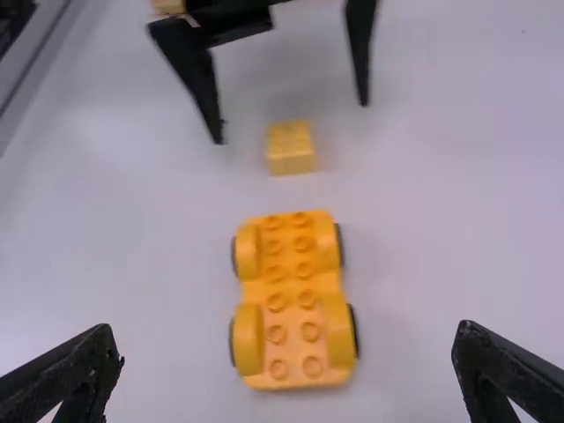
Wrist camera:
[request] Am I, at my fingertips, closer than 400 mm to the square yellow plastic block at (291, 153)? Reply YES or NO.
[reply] YES.
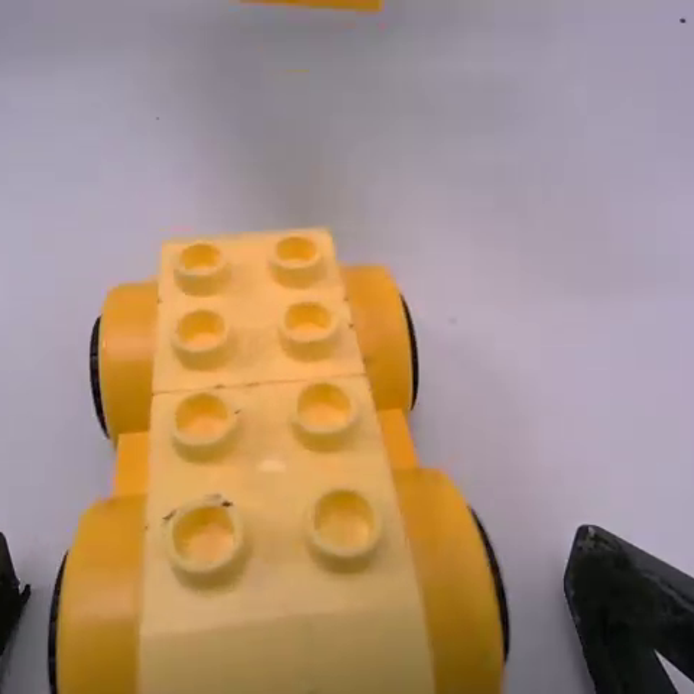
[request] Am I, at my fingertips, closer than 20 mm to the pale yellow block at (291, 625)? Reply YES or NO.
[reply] NO.
